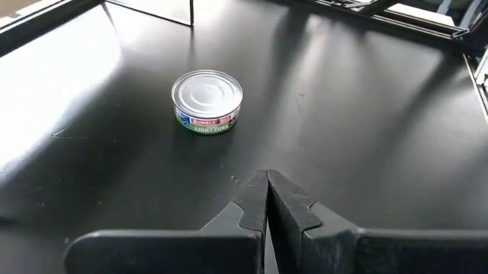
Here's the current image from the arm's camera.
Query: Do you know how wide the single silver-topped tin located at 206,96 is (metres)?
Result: Maybe 0.079 metres.
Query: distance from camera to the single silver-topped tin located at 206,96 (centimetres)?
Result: That's 29.9 centimetres.
